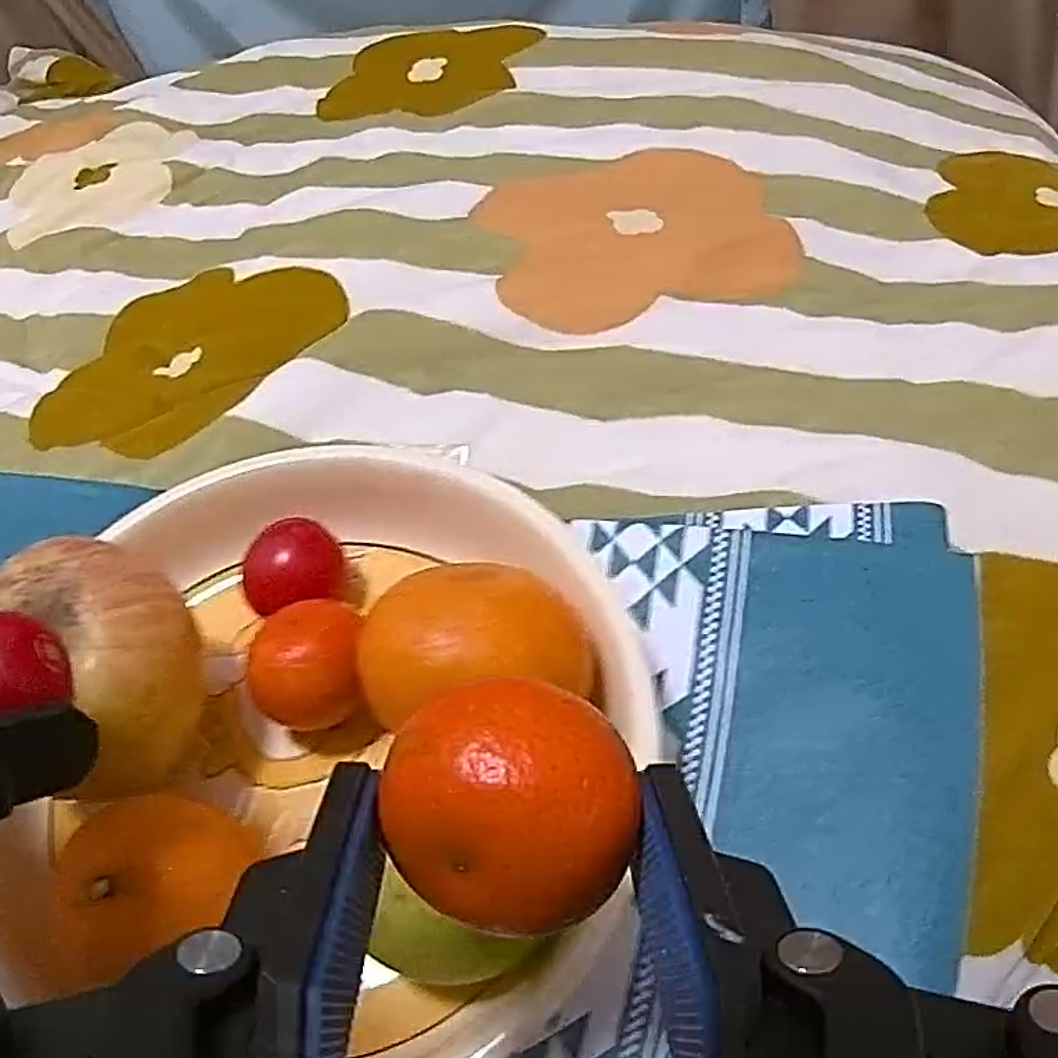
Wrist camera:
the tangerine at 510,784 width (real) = 0.034 metres.
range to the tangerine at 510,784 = 0.103 metres.
